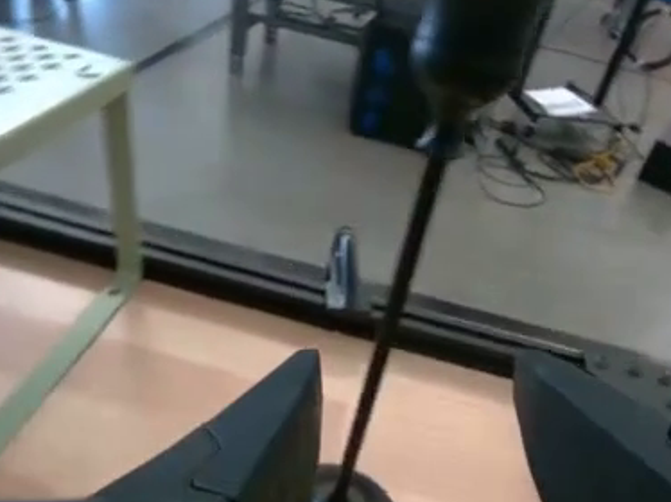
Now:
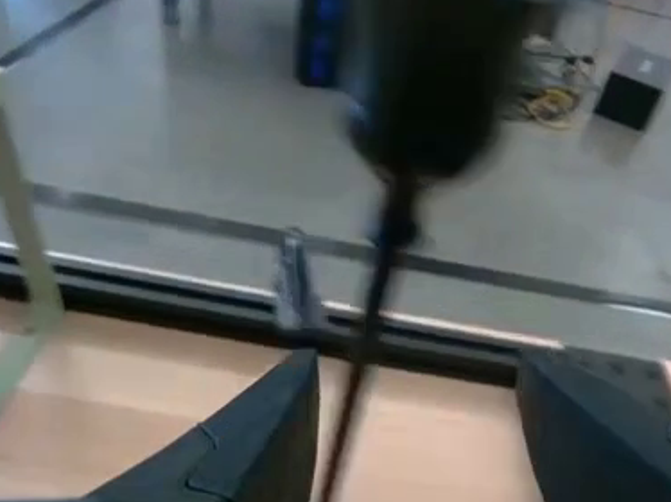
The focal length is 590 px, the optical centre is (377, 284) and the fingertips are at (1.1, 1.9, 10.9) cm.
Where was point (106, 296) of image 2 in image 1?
[180, 269]
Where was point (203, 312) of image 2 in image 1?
[260, 289]
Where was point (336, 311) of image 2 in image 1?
[374, 299]
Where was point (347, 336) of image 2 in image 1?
[378, 319]
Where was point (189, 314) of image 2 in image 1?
[247, 290]
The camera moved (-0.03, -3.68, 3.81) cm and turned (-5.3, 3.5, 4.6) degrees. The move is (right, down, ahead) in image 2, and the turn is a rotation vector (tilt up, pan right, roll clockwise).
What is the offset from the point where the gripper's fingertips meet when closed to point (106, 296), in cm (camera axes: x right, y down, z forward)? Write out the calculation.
Same point in image 1: (180, 269)
Lens distortion: small
With the camera's turn undone = (180, 269) rotated by (5.3, -3.5, -4.6) degrees = (135, 231)
Disparity in y = 231 - 296 = -65 px
Pixels from centre = 231 - 284 = -53 px
Depth = (focal length · move down - pixels from centre · move ahead) / disparity = (590 · (-3.68) - (-53) · 3.81) / (-65) = (-2171.2 - (-201.93)) / (-65) = -1969.27 / (-65) = 30.3 cm
Right of the camera = (x - centre x) · depth / focal length = (106 - 377) · 30.3 / 590 = -13.9 cm
Down from the camera = (y - centre y) · depth / focal length = (296 - 284) · 30.3 / 590 = 0.6 cm
Offset = (right, down, depth) - fingertips = (-13.9, 0.6, 30.3) - (1.1, 1.9, 10.9) = (-15.0, -1.3, 19.4) cm
If I closed now, would that point be between the fingertips? no
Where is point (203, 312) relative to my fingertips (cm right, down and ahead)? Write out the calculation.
Same point in image 1: (260, 289)
Lens distortion: small
With the camera's turn undone = (260, 289) rotated by (5.3, -3.5, -4.6) degrees = (220, 245)
Disparity in y = 245 - 312 = -67 px
Pixels from centre = 245 - 284 = -39 px
Depth = (focal length · move down - pixels from centre · move ahead) / disparity = (590 · (-3.68) - (-39) · 3.81) / (-67) = (-2171.2 - (-148.59)) / (-67) = -2022.61 / (-67) = 30.2 cm
Right of the camera = (x - centre x) · depth / focal length = (203 - 377) · 30.2 / 590 = -8.9 cm
Down from the camera = (y - centre y) · depth / focal length = (312 - 284) · 30.2 / 590 = 1.4 cm
Offset = (right, down, depth) - fingertips = (-8.9, 1.4, 30.2) - (1.1, 1.9, 10.9) = (-10.0, -0.5, 19.3) cm
If I closed now, would that point be between the fingertips? no
